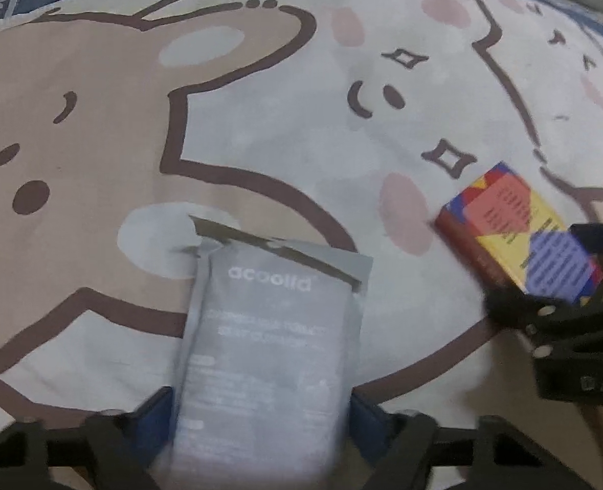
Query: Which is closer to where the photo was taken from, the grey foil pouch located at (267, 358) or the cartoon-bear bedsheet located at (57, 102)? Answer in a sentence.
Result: The grey foil pouch is nearer the lens.
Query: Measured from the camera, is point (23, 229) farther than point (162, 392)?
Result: Yep
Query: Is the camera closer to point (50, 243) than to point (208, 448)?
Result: Nope
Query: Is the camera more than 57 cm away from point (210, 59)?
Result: Nope
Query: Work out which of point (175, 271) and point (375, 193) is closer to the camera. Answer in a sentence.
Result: Pretty sure it's point (175, 271).
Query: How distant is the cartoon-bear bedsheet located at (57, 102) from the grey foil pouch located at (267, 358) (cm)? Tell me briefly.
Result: Somewhere around 23.4 cm.
